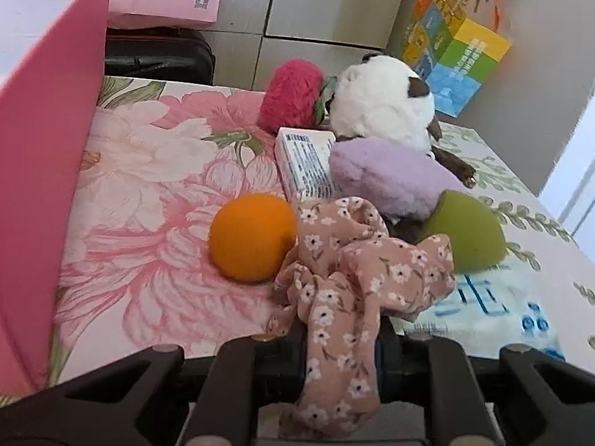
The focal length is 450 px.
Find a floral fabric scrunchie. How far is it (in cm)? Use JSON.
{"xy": [356, 274], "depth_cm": 13.0}
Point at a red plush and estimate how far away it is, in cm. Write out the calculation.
Position in the image: (293, 93)
Opposite edges: (264, 92), (316, 103)
Size in the image = √((316 - 264)² + (103 - 92)²) = 53 px
True size ≈ 3.9 cm
Depth = focal length × true size / size in the image = 450 × 3.9 / 53 = 33.1 cm
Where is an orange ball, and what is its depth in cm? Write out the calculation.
Position in the image: (252, 238)
Opposite edges: (251, 193), (251, 284)
Size in the image = 284 - 193 = 91 px
True size ≈ 4.3 cm
Depth = focal length × true size / size in the image = 450 × 4.3 / 91 = 21.3 cm
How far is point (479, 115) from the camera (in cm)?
83.1
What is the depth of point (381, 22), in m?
1.107
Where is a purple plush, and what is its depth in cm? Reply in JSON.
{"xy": [387, 175], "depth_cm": 22.3}
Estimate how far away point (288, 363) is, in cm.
9.9
